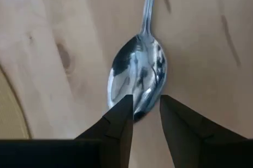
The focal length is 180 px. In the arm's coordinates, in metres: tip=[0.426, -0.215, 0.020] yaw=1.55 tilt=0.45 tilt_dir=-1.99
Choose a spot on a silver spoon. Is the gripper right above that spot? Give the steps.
Silver spoon: at (139, 81)
Going straight down, the gripper lands at: (150, 97)
Error right in the image ≈ -0.008 m
Error up in the image ≈ 0.010 m
Image right, in the arm's axes = (cos(yaw), sin(yaw)) = (cos(1.55), sin(1.55)) = (0.021, 1.000)
Image up, in the arm's axes = (-sin(yaw), cos(yaw)) = (-1.000, 0.021)
Move = error right · image right + error up · image up = -0.008 · (0.021, 1.000) + 0.010 · (-1.000, 0.021) = (-0.010, -0.008) m
Target = tip + move = (0.426, -0.215) + (-0.010, -0.008) = (0.416, -0.223) m
Length of the move = √((-0.010)² + (-0.008)²) = 0.013 m
Lined up (within 0.02 m)? 0.013 < 0.02, so yes
